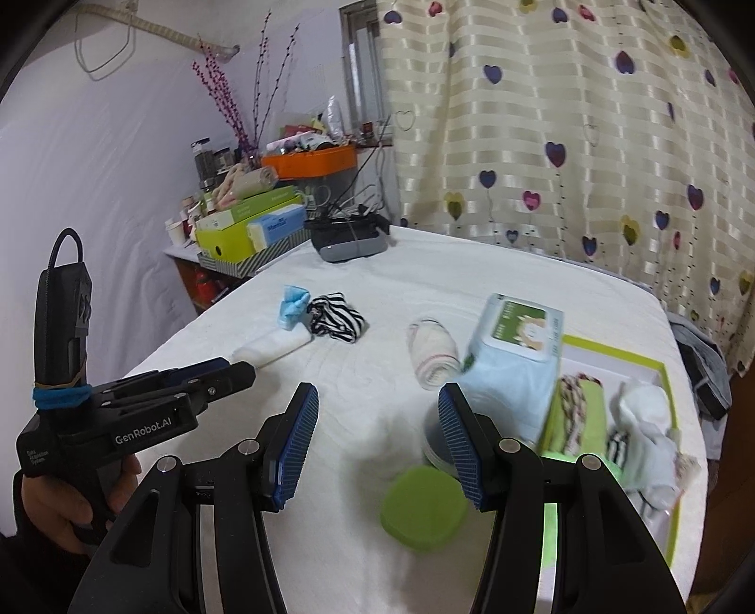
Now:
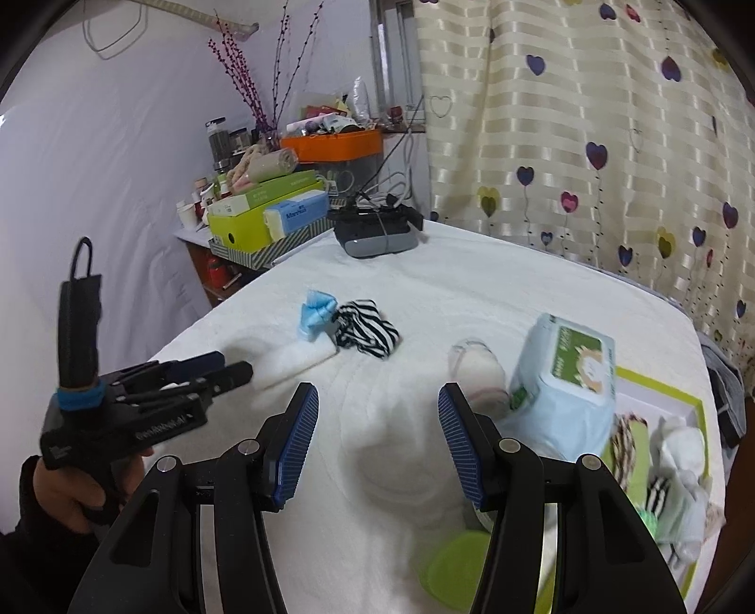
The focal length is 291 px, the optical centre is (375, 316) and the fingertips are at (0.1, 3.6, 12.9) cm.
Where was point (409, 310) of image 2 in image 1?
[376, 302]
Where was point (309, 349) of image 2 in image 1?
[287, 337]
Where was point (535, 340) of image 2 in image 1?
[484, 316]
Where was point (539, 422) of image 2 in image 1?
[482, 377]
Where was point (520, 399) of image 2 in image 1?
[469, 364]
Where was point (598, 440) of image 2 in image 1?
[543, 393]
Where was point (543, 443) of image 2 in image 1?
[488, 396]
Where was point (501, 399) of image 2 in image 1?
[450, 363]
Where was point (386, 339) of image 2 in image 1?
[353, 324]
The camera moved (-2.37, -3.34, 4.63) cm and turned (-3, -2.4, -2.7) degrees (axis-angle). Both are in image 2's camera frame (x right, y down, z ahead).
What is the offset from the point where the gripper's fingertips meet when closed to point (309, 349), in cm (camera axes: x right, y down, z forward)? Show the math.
In image 1: (287, 337)
Lens distortion: small
Corrected for the turn = (287, 337) rotated by (3, 2.4, 2.7) degrees = (300, 318)
Disparity in y = 318 - 349 = -31 px
Pixels from centre = 318 - 316 = 2 px
Depth = (focal length · move down - pixels from centre · move ahead) / disparity = (291 · (-3.34) - 2 · 4.63) / (-31) = (-971.94 - 9.26) / (-31) = -981.2 / (-31) = 31.7 cm
Right of the camera ≈ -7.4 cm
Down from the camera ≈ 3.6 cm
Offset = (right, down, depth) - fingertips = (-7.4, 3.6, 31.7) - (0.1, 3.6, 12.9) = (-7.5, 0.0, 18.8) cm
Between the fingers? no
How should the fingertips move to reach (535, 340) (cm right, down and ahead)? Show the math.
In image 1: (484, 316)
Lens distortion: too large to triangulate
Depth by eye ≈ 24.9 cm
Right of the camera ≈ 15.3 cm
Down from the camera ≈ 2.3 cm
Offset = (right, down, depth) - fingertips = (15.3, 2.3, 24.9) - (0.1, 3.6, 12.9) = (15.2, -1.3, 12.0) cm
Between the fingers? no
